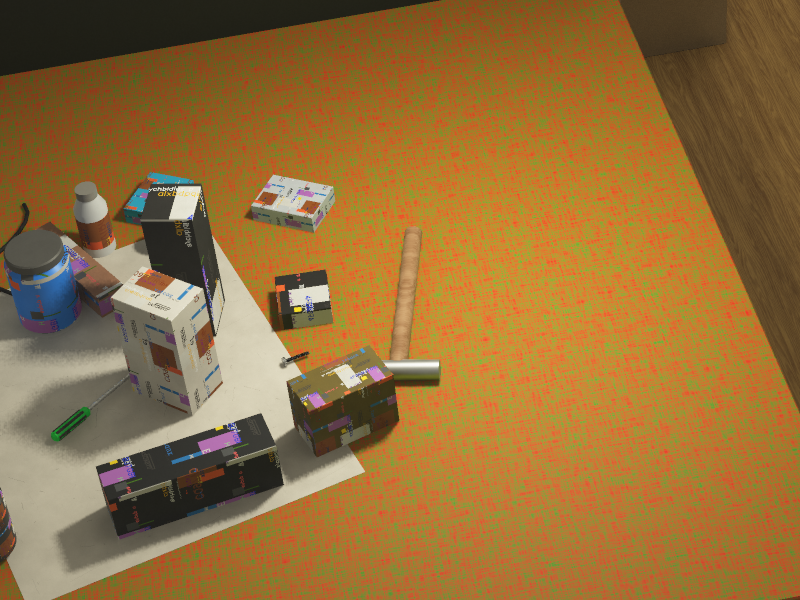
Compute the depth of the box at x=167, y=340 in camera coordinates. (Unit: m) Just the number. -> 2.6
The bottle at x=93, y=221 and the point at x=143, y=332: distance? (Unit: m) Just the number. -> 0.3
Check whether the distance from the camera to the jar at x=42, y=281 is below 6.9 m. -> yes
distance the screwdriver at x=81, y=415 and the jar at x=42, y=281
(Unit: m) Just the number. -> 0.2
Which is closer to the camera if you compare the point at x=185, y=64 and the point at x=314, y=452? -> point at x=314, y=452
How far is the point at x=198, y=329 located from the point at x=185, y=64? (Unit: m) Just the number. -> 0.8
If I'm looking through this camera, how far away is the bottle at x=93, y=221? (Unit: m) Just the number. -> 2.9
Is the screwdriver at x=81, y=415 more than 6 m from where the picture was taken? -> no
